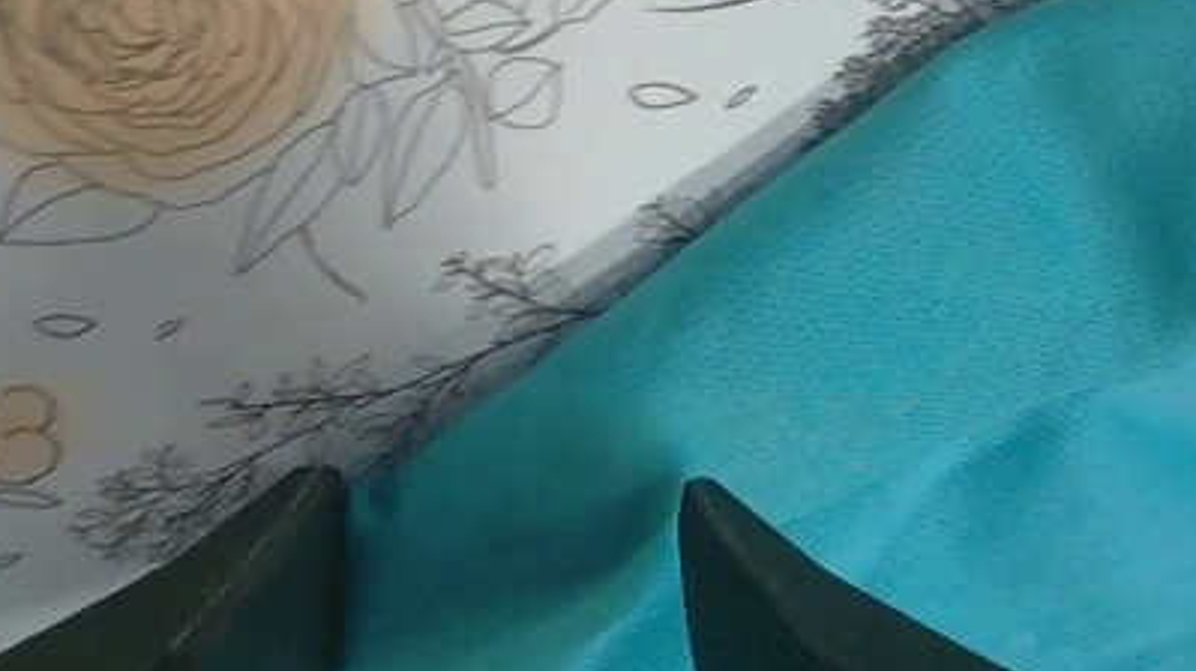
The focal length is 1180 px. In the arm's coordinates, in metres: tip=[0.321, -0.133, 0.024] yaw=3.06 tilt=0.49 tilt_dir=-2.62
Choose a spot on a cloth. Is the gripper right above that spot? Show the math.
Cloth: at (1113, 331)
Going straight down, the gripper lands at: (502, 497)
Error right in the image ~ 0.077 m
Error up in the image ~ 0.016 m
Image right, in the arm's axes = (cos(yaw), sin(yaw)) = (cos(3.06), sin(3.06)) = (-0.997, 0.082)
Image up, in the arm's axes = (-sin(yaw), cos(yaw)) = (-0.082, -0.997)
Move = error right * image right + error up * image up = 0.077 * (-0.997, 0.082) + 0.016 * (-0.082, -0.997) = (-0.078, -0.010) m
Target = tip + move = (0.321, -0.133) + (-0.078, -0.010) = (0.243, -0.143) m
Length of the move = sqrt((-0.078)**2 + (-0.010)**2) = 0.079 m
Lined up (within 0.02 m)? 0.079 >= 0.02, so no
